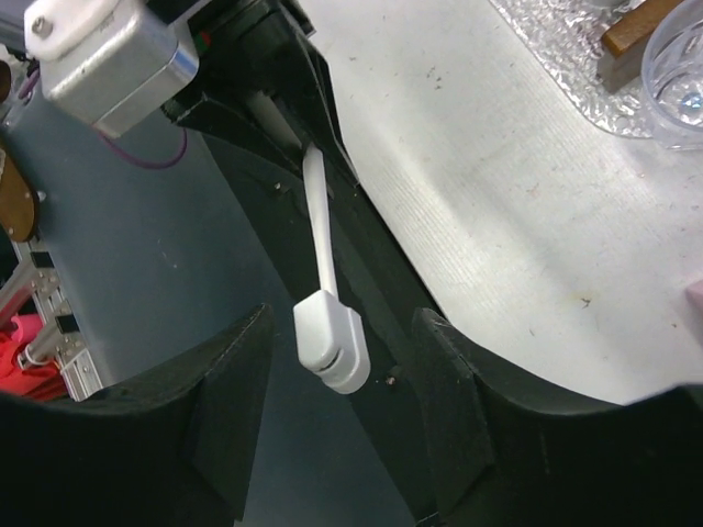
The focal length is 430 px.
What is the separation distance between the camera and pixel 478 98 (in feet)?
1.266

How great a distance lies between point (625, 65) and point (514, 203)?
0.126 metres

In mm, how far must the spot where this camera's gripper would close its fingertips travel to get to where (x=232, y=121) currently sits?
112

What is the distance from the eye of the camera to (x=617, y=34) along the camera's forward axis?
0.875 ft

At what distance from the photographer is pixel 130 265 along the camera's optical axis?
615 mm

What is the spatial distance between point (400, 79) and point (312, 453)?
403 millimetres

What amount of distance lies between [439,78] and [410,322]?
0.232 meters

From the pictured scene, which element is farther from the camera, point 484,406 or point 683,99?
point 683,99

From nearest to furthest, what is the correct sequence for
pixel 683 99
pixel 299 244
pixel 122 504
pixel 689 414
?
pixel 689 414
pixel 122 504
pixel 683 99
pixel 299 244

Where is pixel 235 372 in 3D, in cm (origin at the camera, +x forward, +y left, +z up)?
(9.8, 2.6, -2.5)

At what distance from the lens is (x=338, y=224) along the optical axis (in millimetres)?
455

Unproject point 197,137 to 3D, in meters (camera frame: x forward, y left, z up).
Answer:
(0.549, 0.194, 0.158)

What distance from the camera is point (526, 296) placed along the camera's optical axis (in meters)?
0.370

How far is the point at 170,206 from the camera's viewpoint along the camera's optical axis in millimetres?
574

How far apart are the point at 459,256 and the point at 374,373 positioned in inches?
5.77

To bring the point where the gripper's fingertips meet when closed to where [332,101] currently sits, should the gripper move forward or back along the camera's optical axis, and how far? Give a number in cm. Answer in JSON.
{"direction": "forward", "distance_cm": 11.8}

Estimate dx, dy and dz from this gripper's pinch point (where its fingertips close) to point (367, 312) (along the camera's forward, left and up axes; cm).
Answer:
(29.0, -2.1, -3.2)

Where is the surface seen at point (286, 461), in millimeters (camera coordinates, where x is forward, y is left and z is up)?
(491, 72, -228)

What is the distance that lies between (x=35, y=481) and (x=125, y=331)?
0.658 metres

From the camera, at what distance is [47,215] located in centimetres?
71.3

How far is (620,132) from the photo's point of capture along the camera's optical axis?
334 mm

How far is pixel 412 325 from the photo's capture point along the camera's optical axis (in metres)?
0.418

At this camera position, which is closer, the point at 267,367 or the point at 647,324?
the point at 267,367

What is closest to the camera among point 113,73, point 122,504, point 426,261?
point 122,504

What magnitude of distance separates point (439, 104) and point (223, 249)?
0.989 feet

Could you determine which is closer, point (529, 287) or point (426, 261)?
point (529, 287)

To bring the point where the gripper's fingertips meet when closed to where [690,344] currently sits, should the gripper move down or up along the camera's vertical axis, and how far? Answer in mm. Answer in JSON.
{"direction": "down", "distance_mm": 42}
